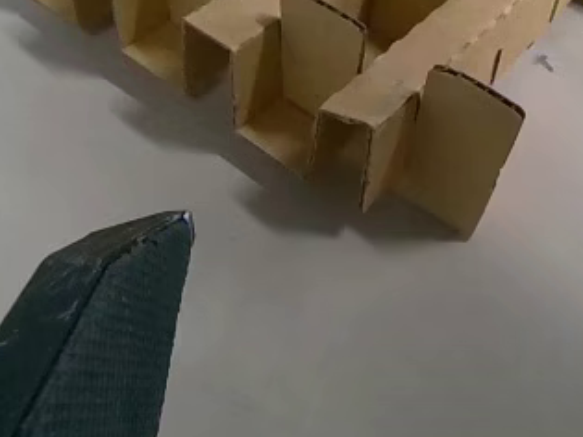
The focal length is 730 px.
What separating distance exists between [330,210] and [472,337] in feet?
0.160

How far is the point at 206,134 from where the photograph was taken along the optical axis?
8.01 inches

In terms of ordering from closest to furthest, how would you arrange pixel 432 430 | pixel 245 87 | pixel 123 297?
pixel 123 297
pixel 432 430
pixel 245 87

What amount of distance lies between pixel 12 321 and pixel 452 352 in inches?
4.56

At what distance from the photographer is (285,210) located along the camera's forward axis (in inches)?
7.46

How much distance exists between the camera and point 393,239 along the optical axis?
0.187 meters

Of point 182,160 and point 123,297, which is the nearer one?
point 123,297

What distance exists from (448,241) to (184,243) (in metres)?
0.101

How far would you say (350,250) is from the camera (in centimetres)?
18.3

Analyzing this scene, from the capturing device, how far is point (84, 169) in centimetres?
19.2

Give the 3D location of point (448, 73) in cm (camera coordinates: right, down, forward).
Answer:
(3.6, -3.3, 16.4)

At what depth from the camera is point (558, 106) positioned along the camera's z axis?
0.228 m

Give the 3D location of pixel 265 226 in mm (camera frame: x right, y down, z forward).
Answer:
(-6, 2, 186)

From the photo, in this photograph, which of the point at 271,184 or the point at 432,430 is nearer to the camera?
the point at 432,430

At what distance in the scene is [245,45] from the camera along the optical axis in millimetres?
183

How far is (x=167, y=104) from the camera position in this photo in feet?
0.686

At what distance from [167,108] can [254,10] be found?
0.038m

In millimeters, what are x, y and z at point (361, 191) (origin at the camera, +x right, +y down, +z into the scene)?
(18, -7, 181)

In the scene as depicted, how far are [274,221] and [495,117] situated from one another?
0.060m

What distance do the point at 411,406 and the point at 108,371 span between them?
0.315 feet

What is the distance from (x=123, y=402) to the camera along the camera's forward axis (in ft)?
0.259

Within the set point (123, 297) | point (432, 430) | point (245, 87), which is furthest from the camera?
point (245, 87)
